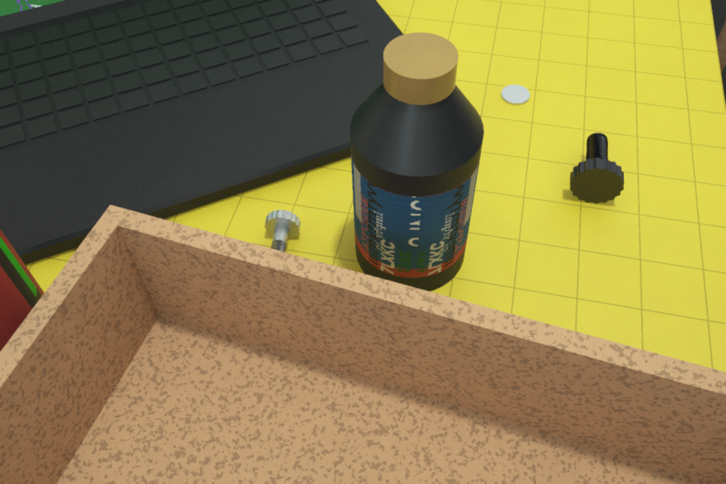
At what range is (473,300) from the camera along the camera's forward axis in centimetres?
35.6

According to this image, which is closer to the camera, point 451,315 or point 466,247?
point 451,315

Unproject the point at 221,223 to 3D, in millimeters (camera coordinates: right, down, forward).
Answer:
(-80, -10, 391)

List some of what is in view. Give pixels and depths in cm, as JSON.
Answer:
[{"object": "bottle", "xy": [415, 165], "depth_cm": 28.8}, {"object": "bolt", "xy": [282, 228], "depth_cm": 37.1}]

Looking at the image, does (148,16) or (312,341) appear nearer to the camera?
(312,341)

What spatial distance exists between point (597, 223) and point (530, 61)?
145 mm

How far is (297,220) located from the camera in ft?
1.228

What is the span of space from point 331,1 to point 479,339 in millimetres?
322

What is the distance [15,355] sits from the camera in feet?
0.842

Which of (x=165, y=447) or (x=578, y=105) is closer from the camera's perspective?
(x=165, y=447)

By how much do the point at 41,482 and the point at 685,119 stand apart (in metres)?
0.409

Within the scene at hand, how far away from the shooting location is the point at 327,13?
19.35 inches

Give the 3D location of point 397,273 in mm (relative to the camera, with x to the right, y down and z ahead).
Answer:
(17, 16, 346)

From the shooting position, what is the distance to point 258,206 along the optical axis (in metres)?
0.399

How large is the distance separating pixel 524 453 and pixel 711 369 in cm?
9.1

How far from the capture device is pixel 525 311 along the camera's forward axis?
0.351 metres

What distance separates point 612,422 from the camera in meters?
0.282

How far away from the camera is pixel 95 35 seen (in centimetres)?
48.3
